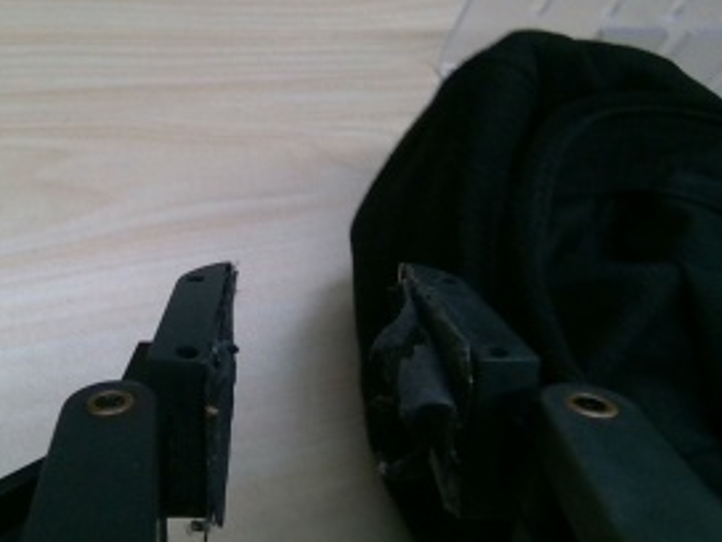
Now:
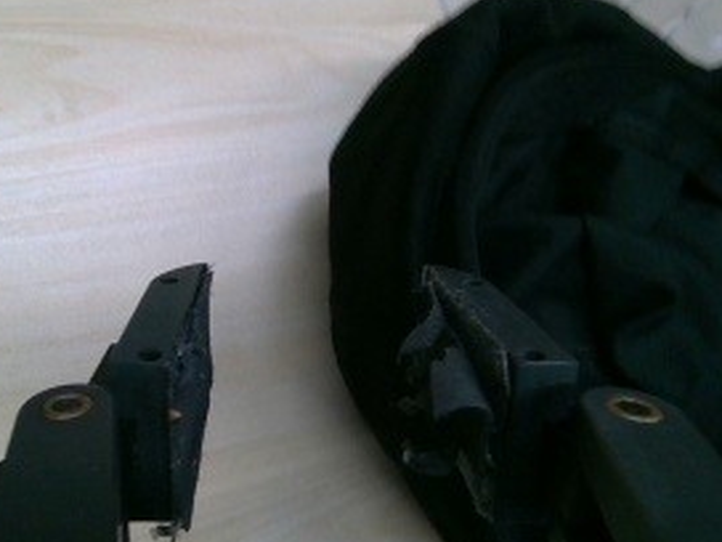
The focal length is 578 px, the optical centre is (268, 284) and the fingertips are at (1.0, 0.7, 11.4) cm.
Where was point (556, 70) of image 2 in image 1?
[605, 118]
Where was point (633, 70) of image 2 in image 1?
[688, 121]
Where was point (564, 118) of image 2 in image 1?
[613, 181]
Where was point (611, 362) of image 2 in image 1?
out of view
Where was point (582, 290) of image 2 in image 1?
[689, 363]
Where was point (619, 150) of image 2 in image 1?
[686, 213]
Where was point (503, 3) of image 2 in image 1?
[534, 40]
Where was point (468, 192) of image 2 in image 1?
[528, 237]
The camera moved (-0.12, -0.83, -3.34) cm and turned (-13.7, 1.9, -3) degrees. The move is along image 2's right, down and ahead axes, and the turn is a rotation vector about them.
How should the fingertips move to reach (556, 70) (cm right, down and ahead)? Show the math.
Same point in image 1: (605, 118)
Lens distortion: small
Without the rotation = (605, 118) rotated by (13.7, -1.9, 3) degrees = (625, -21)
Shift in y = -21 - 70 = -91 px
Pixels from centre = -21 - 284 = -305 px
Depth = (focal length * move down - pixels from centre * move ahead) / shift = (578 * (-0.83) - (-305) * (-3.34)) / (-91) = (-479.74 - 1018.7) / (-91) = -1498.44 / (-91) = 16.5 cm
Right of the camera = (x - centre x) * depth / focal length = (556 - 268) * 16.5 / 578 = 8.2 cm
Down from the camera = (y - centre y) * depth / focal length = (70 - 284) * 16.5 / 578 = -6.1 cm
From the fingertips = (right, down, depth) - fingertips = (8.2, -6.1, 16.5) - (1.0, 0.7, 11.4) = (7.2, -6.8, 5.1) cm
If I closed now, would that point be between the fingertips? no
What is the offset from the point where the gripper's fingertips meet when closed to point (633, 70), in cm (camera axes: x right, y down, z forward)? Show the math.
Same point in image 1: (688, 121)
Lens distortion: small
Without the rotation = (688, 121) rotated by (13.7, -1.9, 3) degrees = (711, -11)
Shift in y = -11 - 70 = -81 px
Pixels from centre = -11 - 284 = -295 px
Depth = (focal length * move down - pixels from centre * move ahead) / shift = (578 * (-0.83) - (-295) * (-3.34)) / (-81) = (-479.74 - 985.3) / (-81) = -1465.04 / (-81) = 18.1 cm
Right of the camera ≈ 11.6 cm
Down from the camera ≈ -6.8 cm
From the fingertips = (right, down, depth) - fingertips = (11.6, -6.8, 18.1) - (1.0, 0.7, 11.4) = (10.6, -7.5, 6.7) cm
If I closed now, would that point be between the fingertips? no
